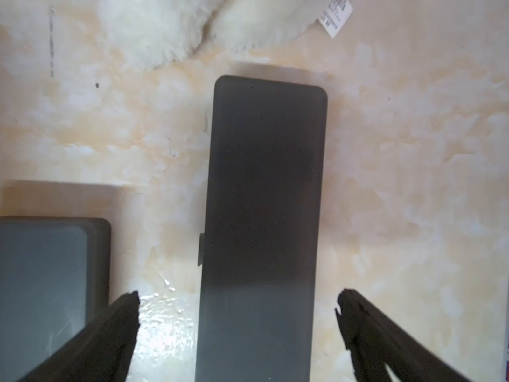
If the wrist camera were rolled a half turn about its viewing axis before the shot, which side of the paper tag @ (331, 24) would the plush dog @ (155, 29) appear on, right or left?
Right

Printed on a clear overhead transparency and flipped over, which side of the paper tag @ (331, 24) would the plush dog @ (155, 29) show up on, left or right?
Right

